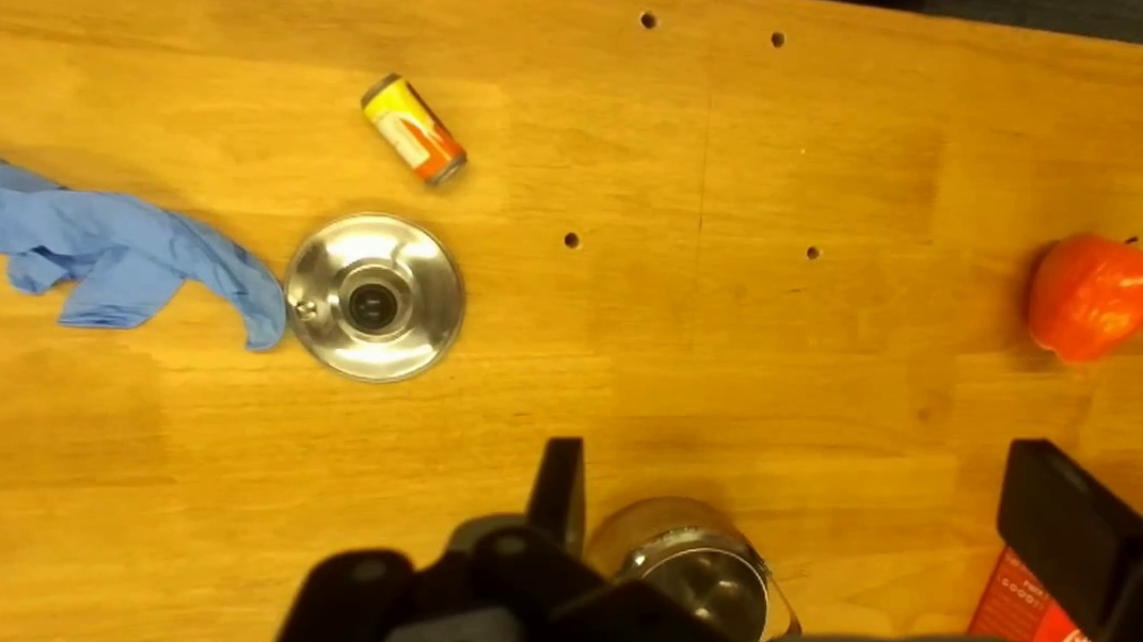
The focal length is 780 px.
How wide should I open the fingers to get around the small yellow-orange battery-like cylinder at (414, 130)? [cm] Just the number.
2.8
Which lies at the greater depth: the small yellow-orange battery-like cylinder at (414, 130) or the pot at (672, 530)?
pot
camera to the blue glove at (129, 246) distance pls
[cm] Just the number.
39.8
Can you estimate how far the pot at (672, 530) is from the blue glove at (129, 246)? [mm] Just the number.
329
